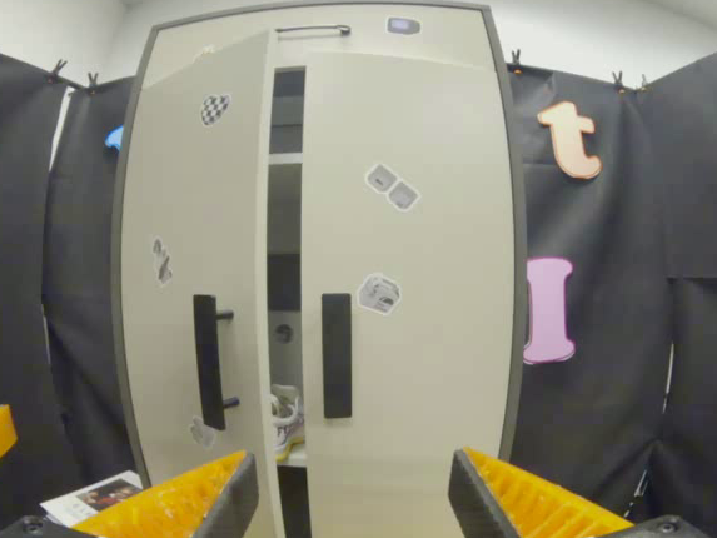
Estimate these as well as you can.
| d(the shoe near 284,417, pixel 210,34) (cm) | 64 |
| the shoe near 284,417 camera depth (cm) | 50 |
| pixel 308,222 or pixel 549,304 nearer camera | pixel 308,222 |
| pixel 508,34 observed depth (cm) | 106 |
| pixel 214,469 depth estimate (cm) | 12 |
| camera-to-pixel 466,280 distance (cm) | 44 |
